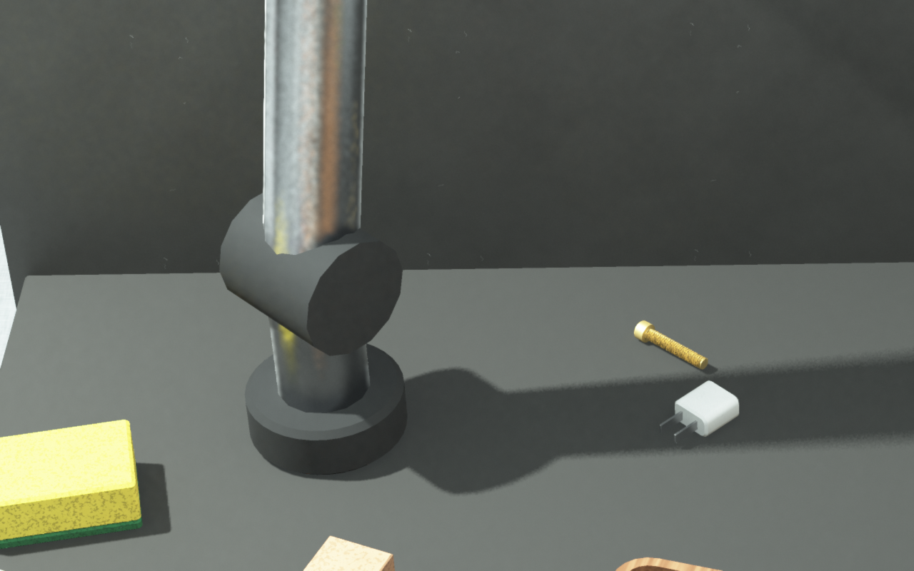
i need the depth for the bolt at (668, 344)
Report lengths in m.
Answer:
1.93
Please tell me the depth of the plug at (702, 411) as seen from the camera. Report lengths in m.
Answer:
1.86
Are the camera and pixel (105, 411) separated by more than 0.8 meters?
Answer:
Yes.
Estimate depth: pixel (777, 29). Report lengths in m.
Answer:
1.89
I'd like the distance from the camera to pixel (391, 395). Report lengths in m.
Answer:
1.86
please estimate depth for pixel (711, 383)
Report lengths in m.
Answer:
1.88
